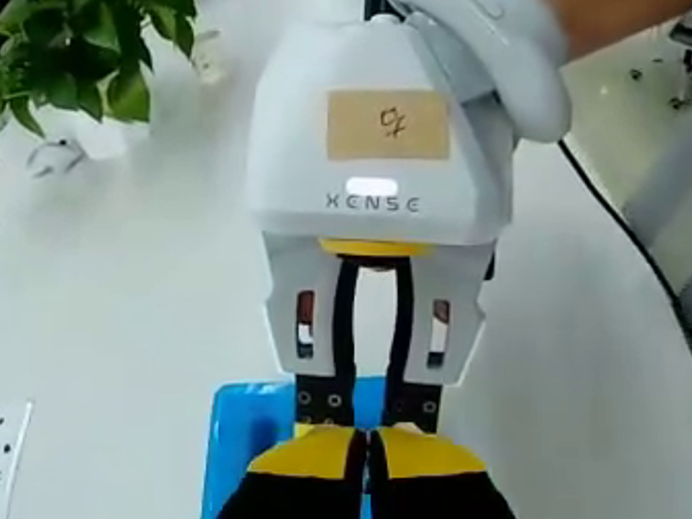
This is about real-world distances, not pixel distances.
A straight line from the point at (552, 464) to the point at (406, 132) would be 0.251 m long.
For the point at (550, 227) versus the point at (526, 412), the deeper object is the point at (550, 227).
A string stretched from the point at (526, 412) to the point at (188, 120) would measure 0.588 m.
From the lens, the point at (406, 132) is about 0.086 m away.
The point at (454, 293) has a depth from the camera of 0.156 m.
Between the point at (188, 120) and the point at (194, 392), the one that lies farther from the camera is the point at (188, 120).
